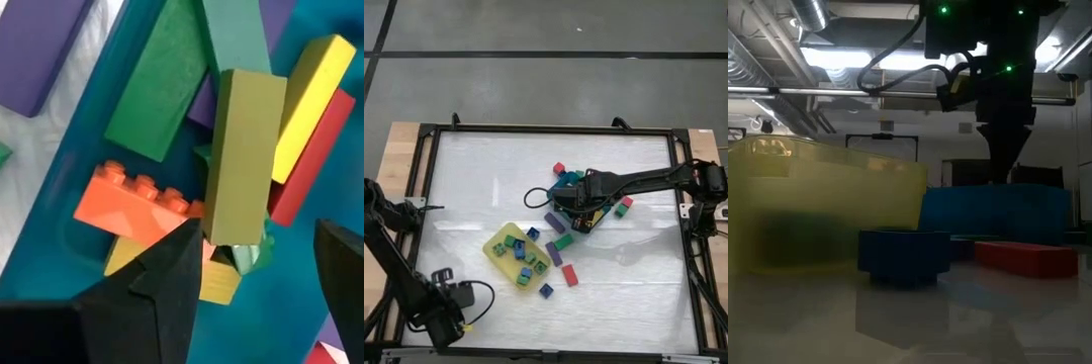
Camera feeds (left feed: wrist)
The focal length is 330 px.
**Question:** How much should the hand move in the plane at right angles to the fingers to point right at the green bar at (162, 93) (inches)?
**Answer:** left by 1.5 inches and up by 1.6 inches

**Question:** Along the approach direction, how far must the gripper still advance to reach the green bar at (162, 93) (inches)?
**Answer:** about 2.3 inches

**Question:** What's the horizontal offset of the red bar at (315, 161) from the tool tip in this view (inches)?
**Answer:** right by 1.4 inches

